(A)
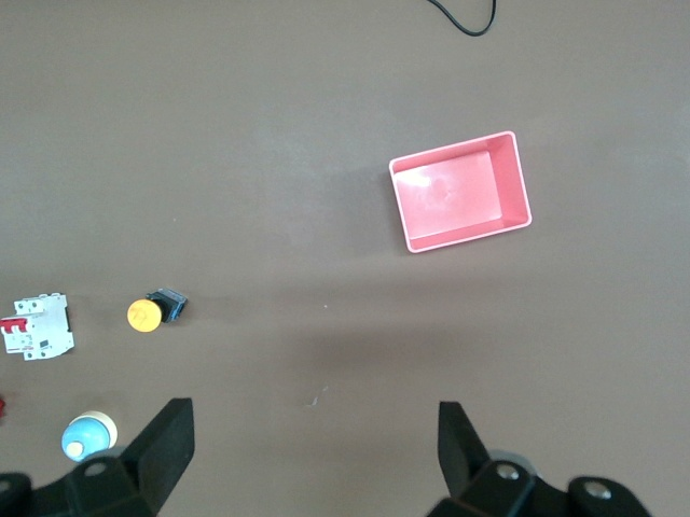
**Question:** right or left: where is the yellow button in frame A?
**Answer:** left

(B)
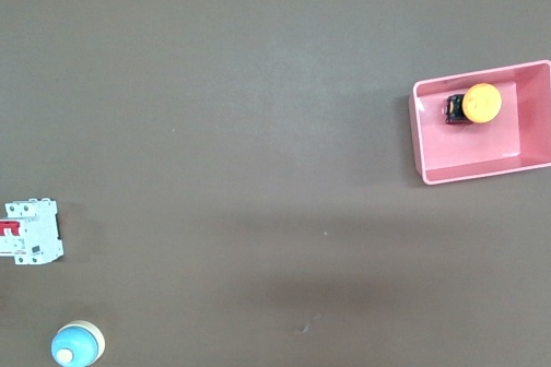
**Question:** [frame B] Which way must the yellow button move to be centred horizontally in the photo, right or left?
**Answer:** left

